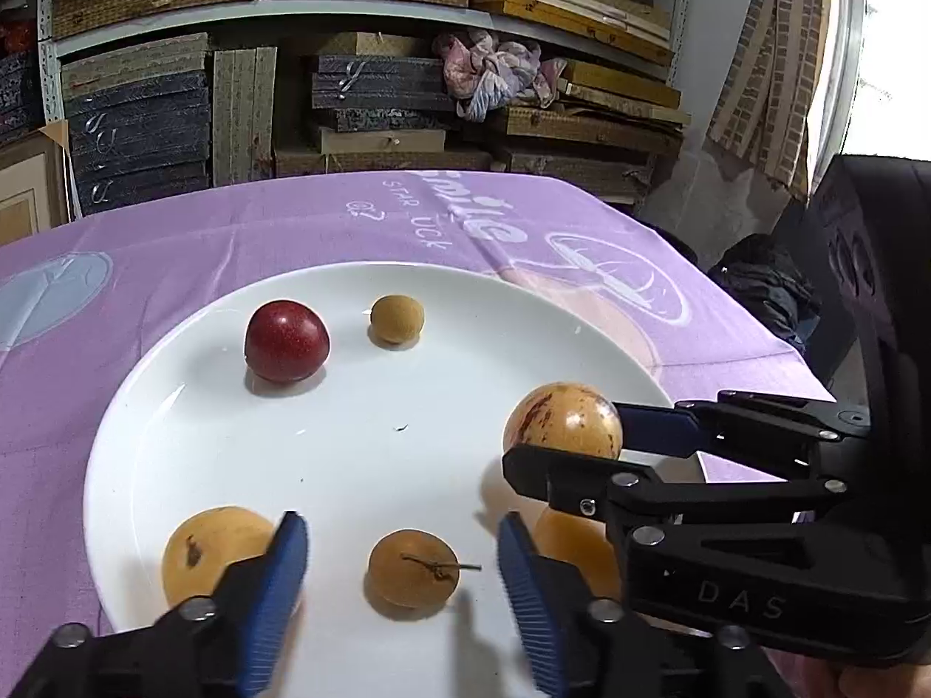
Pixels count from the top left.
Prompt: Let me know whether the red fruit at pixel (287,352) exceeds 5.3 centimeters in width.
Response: no

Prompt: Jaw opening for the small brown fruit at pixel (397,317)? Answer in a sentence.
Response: The small brown fruit at pixel (397,317) has a width of 3 centimeters.

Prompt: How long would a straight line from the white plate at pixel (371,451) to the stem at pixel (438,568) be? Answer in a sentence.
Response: As the crow flies, the white plate to the stem is 8 centimeters.

